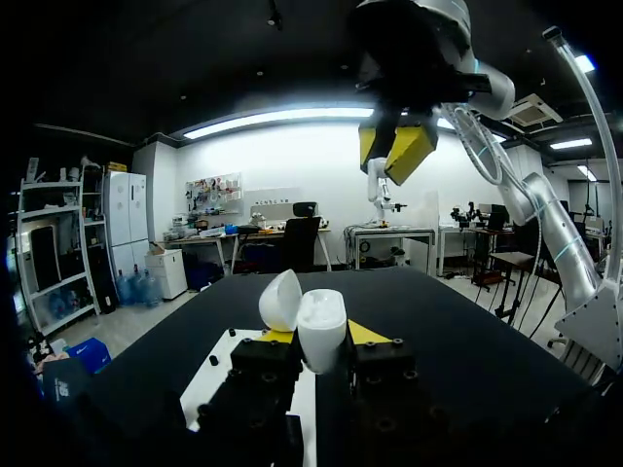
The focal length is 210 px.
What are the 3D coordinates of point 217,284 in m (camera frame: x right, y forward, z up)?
(-0.347, 0.587, -0.127)

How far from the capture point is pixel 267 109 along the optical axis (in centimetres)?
247.8

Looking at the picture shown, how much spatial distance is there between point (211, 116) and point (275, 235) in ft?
7.484

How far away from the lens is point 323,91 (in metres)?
2.422

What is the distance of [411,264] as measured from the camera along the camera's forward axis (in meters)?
3.127

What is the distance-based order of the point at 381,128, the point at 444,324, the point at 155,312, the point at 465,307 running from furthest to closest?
1. the point at 155,312
2. the point at 465,307
3. the point at 444,324
4. the point at 381,128

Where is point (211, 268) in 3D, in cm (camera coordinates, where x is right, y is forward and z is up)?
(-161.5, 258.4, -32.7)

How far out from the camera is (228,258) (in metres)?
2.943

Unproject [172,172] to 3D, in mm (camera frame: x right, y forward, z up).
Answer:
(-2884, 2907, 1365)

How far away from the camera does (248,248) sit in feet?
8.492

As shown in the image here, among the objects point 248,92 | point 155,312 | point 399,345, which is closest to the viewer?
point 399,345

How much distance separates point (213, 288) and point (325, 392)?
0.492 meters

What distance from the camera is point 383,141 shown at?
0.140 m

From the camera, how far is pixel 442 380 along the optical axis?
182 mm

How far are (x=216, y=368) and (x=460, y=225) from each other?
3.188 m

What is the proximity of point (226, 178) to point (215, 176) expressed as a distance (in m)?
0.251

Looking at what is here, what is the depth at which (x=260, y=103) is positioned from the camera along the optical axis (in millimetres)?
2440

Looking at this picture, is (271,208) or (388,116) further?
(271,208)

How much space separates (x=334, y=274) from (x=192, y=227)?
320.5 centimetres

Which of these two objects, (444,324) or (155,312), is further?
(155,312)

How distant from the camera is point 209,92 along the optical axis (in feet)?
7.357

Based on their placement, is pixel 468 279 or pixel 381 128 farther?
pixel 468 279

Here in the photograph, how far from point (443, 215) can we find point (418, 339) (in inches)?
132.13
